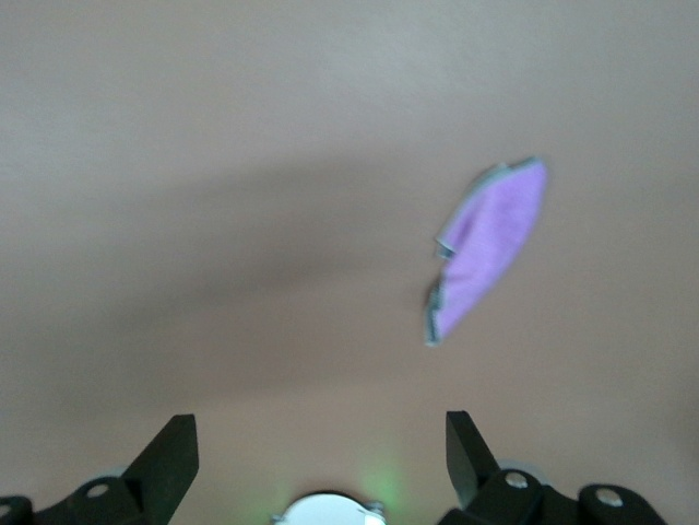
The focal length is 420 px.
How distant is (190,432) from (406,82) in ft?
1.468

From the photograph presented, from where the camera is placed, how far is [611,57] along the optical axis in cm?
47.7

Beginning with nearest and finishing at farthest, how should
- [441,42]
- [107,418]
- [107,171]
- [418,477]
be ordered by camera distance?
[441,42] < [107,171] < [107,418] < [418,477]

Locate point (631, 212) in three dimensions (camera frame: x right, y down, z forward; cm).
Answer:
(36.0, -6.6, 54.0)

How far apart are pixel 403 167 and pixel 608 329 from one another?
0.378 meters

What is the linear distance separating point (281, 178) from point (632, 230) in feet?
1.504

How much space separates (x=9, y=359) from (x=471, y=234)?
669 millimetres

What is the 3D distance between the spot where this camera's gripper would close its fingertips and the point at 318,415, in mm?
508

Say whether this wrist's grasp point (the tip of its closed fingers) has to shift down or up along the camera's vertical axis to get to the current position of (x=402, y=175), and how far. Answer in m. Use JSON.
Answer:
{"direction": "up", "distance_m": 0.169}

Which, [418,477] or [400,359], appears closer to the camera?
[400,359]

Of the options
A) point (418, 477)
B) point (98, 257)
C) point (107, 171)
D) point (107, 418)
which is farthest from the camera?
point (418, 477)

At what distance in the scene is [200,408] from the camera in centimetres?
63.4

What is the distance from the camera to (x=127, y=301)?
0.573 metres

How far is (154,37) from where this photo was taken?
46.4 cm

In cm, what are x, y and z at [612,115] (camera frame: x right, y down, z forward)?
(30.9, -17.7, 49.8)

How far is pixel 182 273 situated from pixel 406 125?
1.132ft

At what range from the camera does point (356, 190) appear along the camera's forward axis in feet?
1.725

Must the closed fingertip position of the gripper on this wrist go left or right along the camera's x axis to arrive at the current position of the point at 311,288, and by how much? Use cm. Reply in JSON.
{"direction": "left", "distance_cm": 4.3}

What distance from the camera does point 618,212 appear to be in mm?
540

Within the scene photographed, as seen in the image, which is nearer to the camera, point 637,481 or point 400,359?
point 400,359

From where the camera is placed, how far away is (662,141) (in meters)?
0.509

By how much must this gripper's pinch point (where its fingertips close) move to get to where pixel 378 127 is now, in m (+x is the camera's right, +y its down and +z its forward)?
(0.042, -0.222, 0.337)

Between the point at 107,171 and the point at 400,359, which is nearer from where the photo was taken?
the point at 107,171

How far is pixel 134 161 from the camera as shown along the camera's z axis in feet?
1.671

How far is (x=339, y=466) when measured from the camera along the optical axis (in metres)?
0.677

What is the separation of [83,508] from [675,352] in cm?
74.5

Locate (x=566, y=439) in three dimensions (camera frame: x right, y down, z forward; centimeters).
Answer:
(33.9, 27.7, 66.4)
